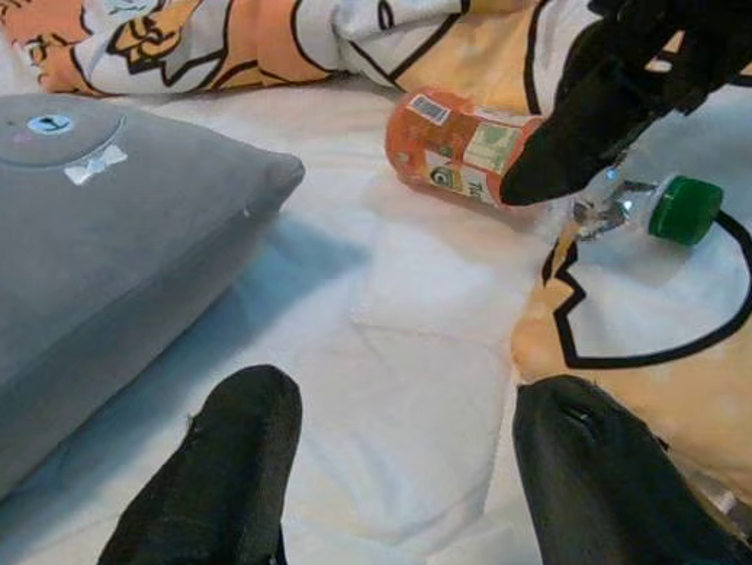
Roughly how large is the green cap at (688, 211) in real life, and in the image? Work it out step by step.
True span ≈ 2.7 cm
Endpoints: (659, 197), (711, 223)
Apparent span = sqrt((711 - 659)^2 + (223 - 197)^2) = 58 px
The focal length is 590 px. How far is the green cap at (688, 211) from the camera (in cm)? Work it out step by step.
Depth = focal length * true span / apparent span = 590 * 2.7 / 58 = 27.5 cm
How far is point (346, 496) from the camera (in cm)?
29.4
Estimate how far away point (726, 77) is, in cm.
19.2
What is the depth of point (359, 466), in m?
0.300
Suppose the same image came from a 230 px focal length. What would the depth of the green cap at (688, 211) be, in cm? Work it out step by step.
Depth = focal length * true span / apparent span = 230 * 2.7 / 58 = 10.7 cm
